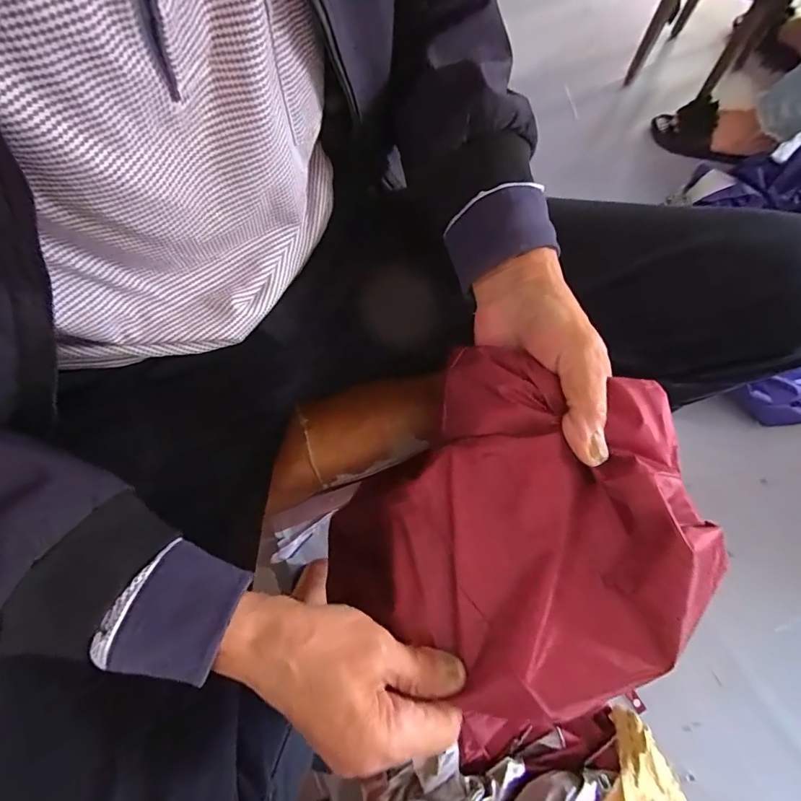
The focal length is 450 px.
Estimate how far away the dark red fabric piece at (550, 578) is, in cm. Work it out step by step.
Opposite edges: (382, 626), (660, 387)
True size: about 22.8 cm
Size in the image = sqrt((660 - 382)^2 + (626 - 387)^2) = 367 px
Depth = focal length * true size / size in the image = 450 * 22.8 / 367 = 28.0 cm
